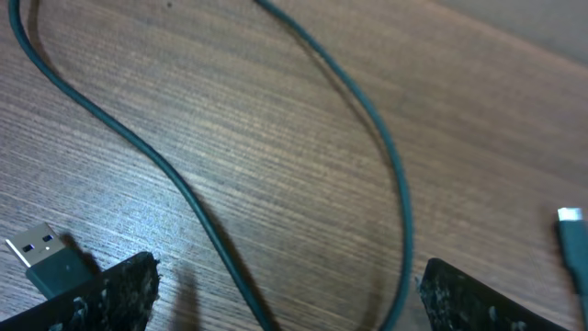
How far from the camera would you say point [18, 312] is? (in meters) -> 0.110 meters
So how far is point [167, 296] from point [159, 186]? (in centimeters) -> 4.8 centimeters
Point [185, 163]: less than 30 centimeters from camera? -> yes
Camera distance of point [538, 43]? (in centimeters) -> 21.0 centimeters
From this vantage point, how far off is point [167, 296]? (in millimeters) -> 120 millimeters
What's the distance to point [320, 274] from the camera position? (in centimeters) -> 13.3 centimeters
